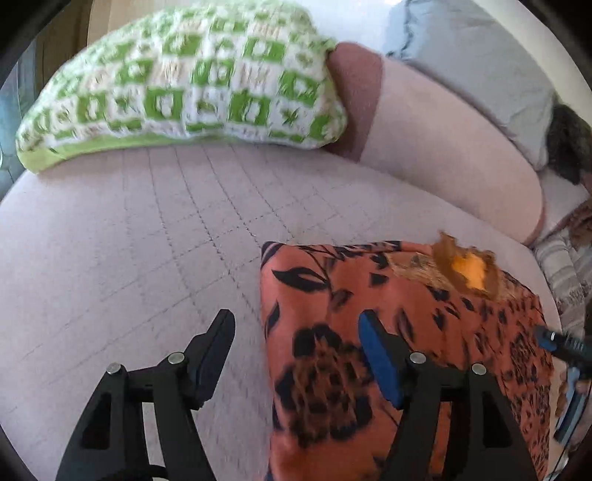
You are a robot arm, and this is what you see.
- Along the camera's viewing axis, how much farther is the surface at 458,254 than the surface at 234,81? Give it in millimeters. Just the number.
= 58
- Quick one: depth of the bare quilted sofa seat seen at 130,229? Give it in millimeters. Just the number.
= 167
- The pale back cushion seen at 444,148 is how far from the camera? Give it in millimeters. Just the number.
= 359
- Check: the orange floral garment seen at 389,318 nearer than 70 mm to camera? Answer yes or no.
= no
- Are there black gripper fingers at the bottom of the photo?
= Yes, two black gripper fingers reach up from the bottom edge.
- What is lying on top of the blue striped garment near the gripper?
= The garment near the gripper isn't blue and striped; it is rusty orange with a dark floral print.
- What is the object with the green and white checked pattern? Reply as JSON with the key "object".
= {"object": "pillow"}
